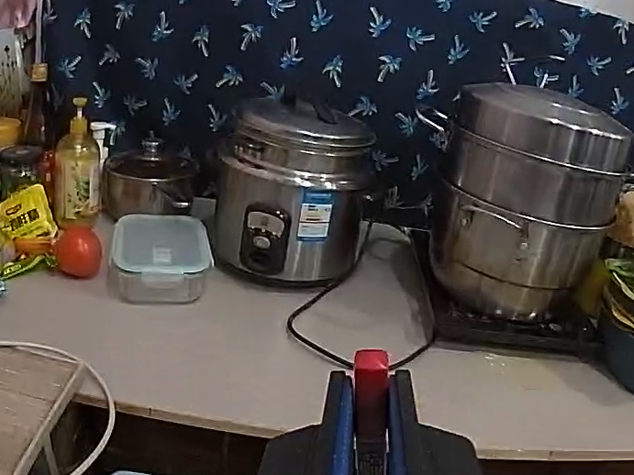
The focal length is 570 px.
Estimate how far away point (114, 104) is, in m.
1.066
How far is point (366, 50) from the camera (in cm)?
101.8
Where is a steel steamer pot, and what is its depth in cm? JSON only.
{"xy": [294, 159], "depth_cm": 81.4}
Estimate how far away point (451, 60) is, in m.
1.031
